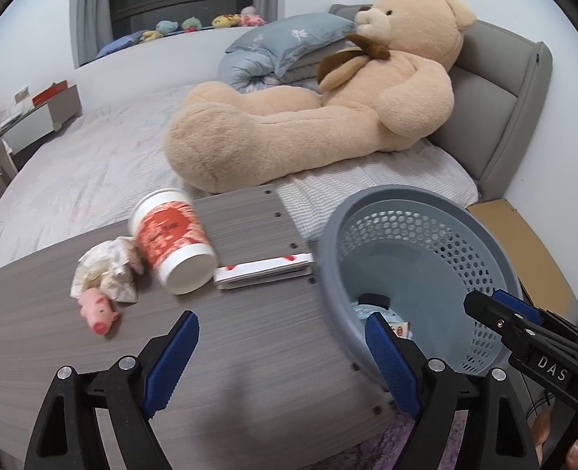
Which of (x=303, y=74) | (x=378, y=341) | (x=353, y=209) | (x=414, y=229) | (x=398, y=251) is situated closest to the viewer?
(x=378, y=341)

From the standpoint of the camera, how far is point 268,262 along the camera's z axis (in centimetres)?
22.0

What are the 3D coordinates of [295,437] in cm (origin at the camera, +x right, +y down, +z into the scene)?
(0.6, 14.5, 13.1)

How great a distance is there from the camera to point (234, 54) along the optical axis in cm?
100.3

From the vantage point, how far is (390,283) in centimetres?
41.9

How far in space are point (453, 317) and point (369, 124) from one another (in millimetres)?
470

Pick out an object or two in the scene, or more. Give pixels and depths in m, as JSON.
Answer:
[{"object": "red-and-white paper cup", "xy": [173, 242], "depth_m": 0.180}, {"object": "wooden table", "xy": [242, 341], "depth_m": 0.184}, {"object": "large teddy bear", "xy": [322, 115], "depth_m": 0.514}, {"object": "grey perforated bin", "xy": [420, 237], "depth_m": 0.338}, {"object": "pink toy pig", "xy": [97, 305], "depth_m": 0.159}, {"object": "flat white packet", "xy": [266, 267], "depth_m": 0.215}]

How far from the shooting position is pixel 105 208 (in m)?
0.43

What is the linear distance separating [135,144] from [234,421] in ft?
2.72

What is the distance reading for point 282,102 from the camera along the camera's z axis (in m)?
0.66

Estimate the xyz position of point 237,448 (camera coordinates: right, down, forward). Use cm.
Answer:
(-3.6, 15.2, 12.2)

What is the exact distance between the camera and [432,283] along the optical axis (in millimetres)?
352

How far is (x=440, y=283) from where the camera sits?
1.105 feet

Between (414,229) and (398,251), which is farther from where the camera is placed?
(398,251)

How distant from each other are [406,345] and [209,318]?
165 millimetres

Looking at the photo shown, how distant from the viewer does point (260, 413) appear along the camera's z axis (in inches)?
5.64

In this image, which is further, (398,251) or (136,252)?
(398,251)

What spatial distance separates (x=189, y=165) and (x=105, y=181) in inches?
14.20
